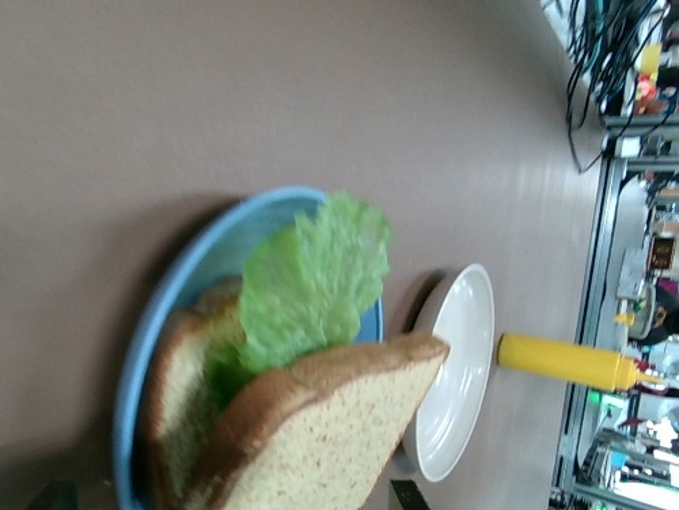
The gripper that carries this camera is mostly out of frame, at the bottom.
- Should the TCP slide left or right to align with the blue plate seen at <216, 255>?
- Left.
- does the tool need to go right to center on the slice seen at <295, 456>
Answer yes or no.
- Yes.
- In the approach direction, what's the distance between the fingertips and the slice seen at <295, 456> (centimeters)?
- Around 3.8 cm.
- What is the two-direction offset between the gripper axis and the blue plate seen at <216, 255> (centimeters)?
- Left 1.1 cm, up 7.2 cm.
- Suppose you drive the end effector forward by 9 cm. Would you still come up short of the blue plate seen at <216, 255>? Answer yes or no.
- No.
